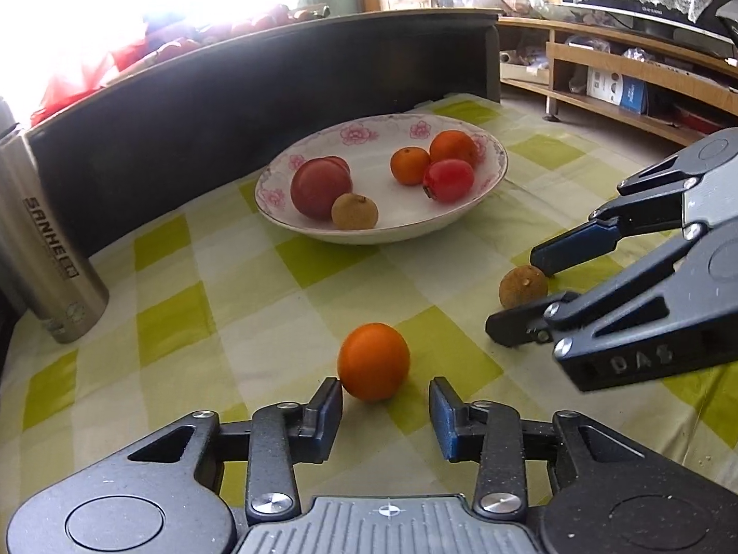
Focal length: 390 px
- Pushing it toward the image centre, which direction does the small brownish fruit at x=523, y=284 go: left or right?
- Left.
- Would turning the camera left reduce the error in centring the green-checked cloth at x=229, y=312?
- Yes.
